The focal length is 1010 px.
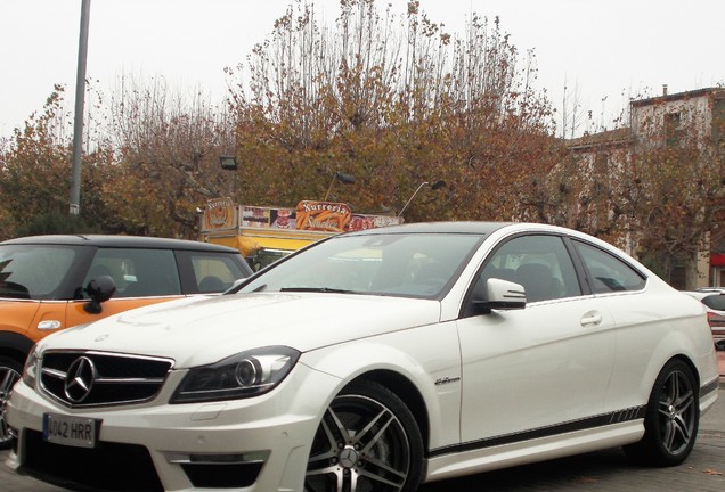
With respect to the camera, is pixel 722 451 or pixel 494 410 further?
pixel 722 451

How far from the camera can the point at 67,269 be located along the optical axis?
25.1ft

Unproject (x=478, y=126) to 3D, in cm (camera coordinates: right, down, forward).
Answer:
(375, -386, 3278)

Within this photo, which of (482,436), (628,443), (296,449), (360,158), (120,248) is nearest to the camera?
(296,449)

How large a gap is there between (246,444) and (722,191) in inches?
1548

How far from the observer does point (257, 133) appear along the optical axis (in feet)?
104

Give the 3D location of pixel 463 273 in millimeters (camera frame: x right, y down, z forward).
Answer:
(537, 149, 5391)

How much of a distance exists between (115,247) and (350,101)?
2353 cm

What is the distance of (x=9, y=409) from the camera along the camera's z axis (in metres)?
4.90

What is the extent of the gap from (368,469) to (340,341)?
0.61m

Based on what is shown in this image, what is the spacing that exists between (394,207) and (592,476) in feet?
83.2

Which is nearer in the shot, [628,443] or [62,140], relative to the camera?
[628,443]

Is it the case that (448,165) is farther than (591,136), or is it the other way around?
(591,136)

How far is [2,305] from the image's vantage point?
7238mm

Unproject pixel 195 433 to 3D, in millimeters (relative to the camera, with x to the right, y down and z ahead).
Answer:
(-677, 761, 4105)

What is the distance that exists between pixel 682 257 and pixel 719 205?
9.17 m

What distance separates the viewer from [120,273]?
8.04 meters

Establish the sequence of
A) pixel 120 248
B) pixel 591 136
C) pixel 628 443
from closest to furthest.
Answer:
1. pixel 628 443
2. pixel 120 248
3. pixel 591 136

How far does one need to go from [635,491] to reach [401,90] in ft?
89.9

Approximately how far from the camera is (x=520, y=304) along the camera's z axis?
528 cm

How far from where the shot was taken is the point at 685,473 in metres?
6.50

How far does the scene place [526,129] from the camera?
3466 cm

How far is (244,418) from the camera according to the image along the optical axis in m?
4.11
